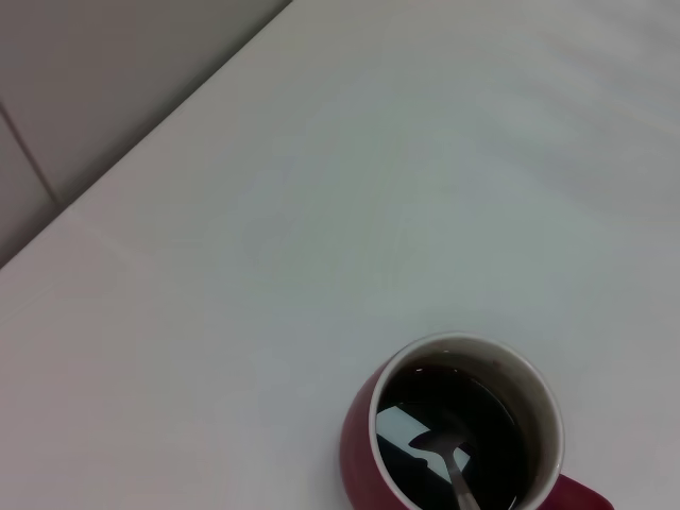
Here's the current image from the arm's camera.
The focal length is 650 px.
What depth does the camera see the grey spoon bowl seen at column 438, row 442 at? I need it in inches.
13.1 in

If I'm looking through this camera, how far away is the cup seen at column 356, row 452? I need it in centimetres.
27.2 cm

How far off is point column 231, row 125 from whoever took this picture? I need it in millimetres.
430 mm

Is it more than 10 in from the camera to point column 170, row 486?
yes

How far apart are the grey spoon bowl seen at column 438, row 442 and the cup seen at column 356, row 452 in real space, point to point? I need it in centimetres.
7.5 cm

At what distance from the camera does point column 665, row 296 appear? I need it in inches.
15.4 in

